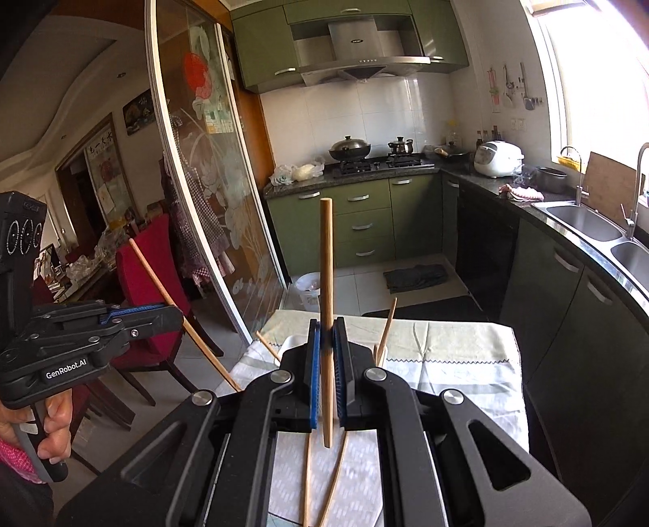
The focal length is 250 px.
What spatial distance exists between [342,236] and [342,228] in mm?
69

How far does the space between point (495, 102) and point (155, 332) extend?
2131 millimetres

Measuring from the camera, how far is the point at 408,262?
1.959 m

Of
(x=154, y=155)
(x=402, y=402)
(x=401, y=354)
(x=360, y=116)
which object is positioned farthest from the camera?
(x=154, y=155)

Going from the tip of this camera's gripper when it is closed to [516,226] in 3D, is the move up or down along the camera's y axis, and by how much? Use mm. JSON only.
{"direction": "up", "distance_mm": 213}

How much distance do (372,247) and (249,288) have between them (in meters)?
1.002

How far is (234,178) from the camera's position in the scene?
1.292m

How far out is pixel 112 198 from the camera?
7.385 feet

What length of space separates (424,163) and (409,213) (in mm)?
411

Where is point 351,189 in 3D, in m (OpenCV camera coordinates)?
(0.198, -0.532, 1.646)

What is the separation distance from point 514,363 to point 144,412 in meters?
1.866

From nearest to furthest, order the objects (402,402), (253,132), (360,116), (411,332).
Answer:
(402,402)
(411,332)
(253,132)
(360,116)

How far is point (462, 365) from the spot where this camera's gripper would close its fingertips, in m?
0.406

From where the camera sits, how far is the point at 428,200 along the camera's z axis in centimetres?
164.5

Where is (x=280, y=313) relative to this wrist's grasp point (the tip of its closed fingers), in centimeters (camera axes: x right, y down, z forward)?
(-11.3, 8.6, 52.5)

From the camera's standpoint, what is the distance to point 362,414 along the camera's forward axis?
0.067 m

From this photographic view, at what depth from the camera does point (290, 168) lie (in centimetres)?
182.6

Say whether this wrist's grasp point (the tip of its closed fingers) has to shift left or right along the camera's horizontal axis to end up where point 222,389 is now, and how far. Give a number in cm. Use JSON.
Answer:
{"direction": "left", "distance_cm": 21.4}

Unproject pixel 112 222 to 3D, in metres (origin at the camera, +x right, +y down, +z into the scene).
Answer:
(-1.783, -0.388, 1.546)

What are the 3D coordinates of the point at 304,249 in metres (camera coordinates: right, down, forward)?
(-0.135, -0.138, 1.921)

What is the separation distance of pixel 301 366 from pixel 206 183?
1.100m

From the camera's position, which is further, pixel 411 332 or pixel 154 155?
pixel 154 155

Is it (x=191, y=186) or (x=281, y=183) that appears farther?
(x=281, y=183)

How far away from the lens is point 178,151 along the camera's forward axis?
2.492ft

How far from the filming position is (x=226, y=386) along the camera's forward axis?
1.525ft

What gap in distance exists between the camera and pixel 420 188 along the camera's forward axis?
5.255 ft

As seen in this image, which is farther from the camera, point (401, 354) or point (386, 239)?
point (386, 239)
